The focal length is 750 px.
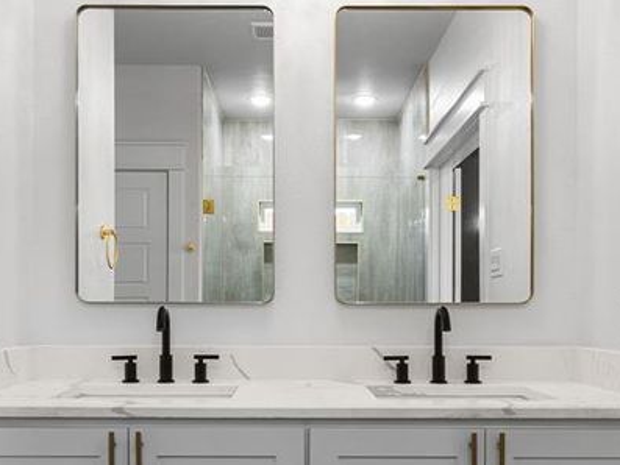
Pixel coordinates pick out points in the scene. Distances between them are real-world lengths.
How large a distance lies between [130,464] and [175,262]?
72cm

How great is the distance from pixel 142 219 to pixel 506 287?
1.09 m

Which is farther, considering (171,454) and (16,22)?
(16,22)

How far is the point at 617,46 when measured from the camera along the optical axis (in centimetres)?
204

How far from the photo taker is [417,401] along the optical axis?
1715 millimetres

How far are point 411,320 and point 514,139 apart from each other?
61 centimetres

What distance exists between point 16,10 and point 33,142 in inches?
14.5

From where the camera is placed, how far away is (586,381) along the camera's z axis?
2.12 metres

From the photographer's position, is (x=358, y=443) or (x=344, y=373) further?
(x=344, y=373)

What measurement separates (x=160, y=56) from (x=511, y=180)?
1094mm

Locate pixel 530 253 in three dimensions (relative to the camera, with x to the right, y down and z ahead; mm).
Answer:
(653, 67, 2240)

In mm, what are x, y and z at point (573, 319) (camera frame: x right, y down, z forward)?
(786, 262, 2231)

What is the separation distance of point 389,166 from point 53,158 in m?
1.00

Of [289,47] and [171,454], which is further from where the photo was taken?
[289,47]

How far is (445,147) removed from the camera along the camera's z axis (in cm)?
224

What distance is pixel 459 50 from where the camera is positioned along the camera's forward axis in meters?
2.28

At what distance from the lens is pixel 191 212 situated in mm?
2221

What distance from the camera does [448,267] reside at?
2220 millimetres

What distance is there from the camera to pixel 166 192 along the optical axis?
222 cm

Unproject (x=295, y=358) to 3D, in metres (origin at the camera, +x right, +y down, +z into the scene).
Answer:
(-0.04, 0.37, 2.19)

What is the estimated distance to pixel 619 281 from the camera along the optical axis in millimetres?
1995
